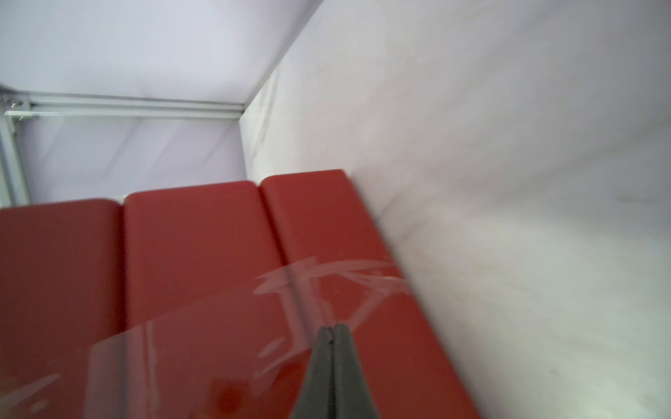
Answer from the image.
How much further from the lens than the spot at pixel (x=253, y=223) is the spot at pixel (x=329, y=187)?
Answer: 3.7 cm
How much further from the lens than the spot at pixel (x=541, y=292) is the spot at pixel (x=307, y=229)?
Answer: 5.1 cm
How much further from the lens than the spot at pixel (x=347, y=345) is the spot at pixel (x=318, y=252)?
Answer: 6.1 cm
Looking at this photo, what's the depth of the spot at pixel (x=235, y=114)?
Answer: 56.8 cm
